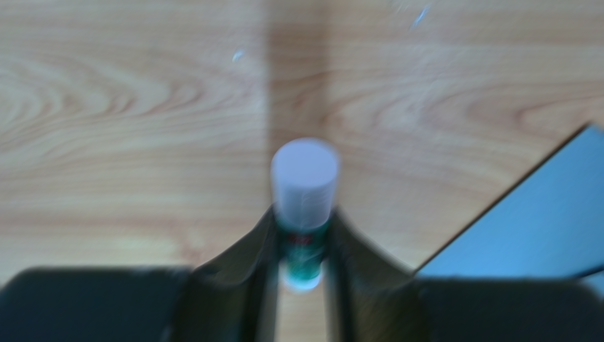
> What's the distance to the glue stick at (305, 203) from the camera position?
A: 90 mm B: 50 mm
A
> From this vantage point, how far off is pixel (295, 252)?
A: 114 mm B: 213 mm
A
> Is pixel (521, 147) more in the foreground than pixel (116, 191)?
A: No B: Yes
B
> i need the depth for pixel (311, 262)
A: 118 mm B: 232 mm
A
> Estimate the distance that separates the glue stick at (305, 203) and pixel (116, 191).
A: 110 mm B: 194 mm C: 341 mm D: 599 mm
A
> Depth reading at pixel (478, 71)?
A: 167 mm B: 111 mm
B
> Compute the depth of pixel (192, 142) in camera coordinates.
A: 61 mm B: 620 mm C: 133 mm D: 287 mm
C
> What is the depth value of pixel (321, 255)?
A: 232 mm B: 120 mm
B
